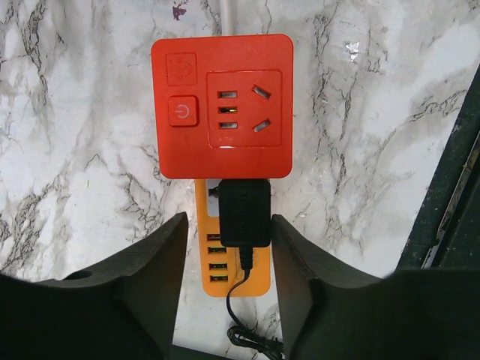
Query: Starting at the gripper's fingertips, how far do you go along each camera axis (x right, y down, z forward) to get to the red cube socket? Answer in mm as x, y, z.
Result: (-1, -58, -28)
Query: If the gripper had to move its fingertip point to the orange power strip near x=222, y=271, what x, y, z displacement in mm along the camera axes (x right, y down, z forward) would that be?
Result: (-6, 37, 36)
